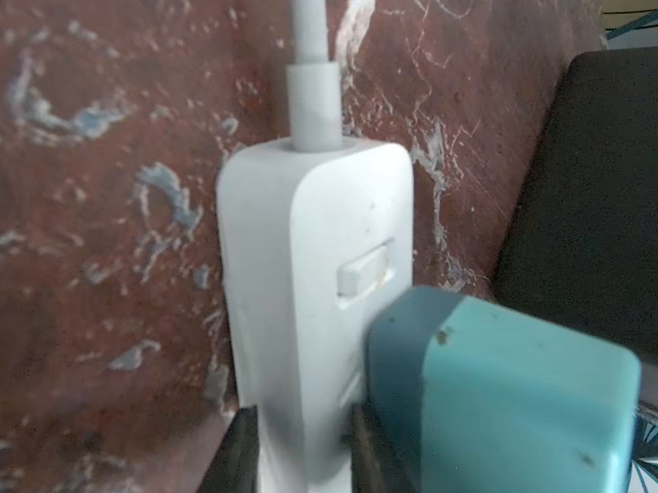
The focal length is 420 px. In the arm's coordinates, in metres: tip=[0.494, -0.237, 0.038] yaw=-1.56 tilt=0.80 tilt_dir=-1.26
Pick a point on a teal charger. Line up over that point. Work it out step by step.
Teal charger: pixel (501, 397)
Going straight down, the gripper lands at: (301, 423)
Offset right in the image ≈ 0.014 m
Offset up in the image ≈ 0.020 m
Image right, in the arm's axes = (cos(yaw), sin(yaw)) = (cos(-1.56), sin(-1.56)) = (0.011, -1.000)
Image up, in the arm's axes = (-sin(yaw), cos(yaw)) = (1.000, 0.011)
Move = offset right · image right + offset up · image up = 0.014 · (0.011, -1.000) + 0.020 · (1.000, 0.011) = (0.020, -0.014) m
Goal = tip + move = (0.494, -0.237) + (0.020, -0.014) = (0.514, -0.251) m
Length of the move = √(0.020² + (-0.014)²) = 0.024 m
Lined up before moving (within 0.02 m)? 0.024 ≥ 0.02, so no
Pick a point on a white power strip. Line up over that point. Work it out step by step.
White power strip: pixel (316, 212)
Going straight down, the gripper lands at: (301, 423)
Offset right in the image ≈ -0.001 m
Offset up in the image ≈ 0.049 m
Image right, in the arm's axes = (cos(yaw), sin(yaw)) = (cos(-1.56), sin(-1.56)) = (0.011, -1.000)
Image up, in the arm's axes = (-sin(yaw), cos(yaw)) = (1.000, 0.011)
Move = offset right · image right + offset up · image up = -0.001 · (0.011, -1.000) + 0.049 · (1.000, 0.011) = (0.049, 0.002) m
Goal = tip + move = (0.494, -0.237) + (0.049, 0.002) = (0.543, -0.235) m
Length of the move = √(0.049² + 0.002²) = 0.049 m
Lined up before moving (within 0.02 m)? 0.049 ≥ 0.02, so no
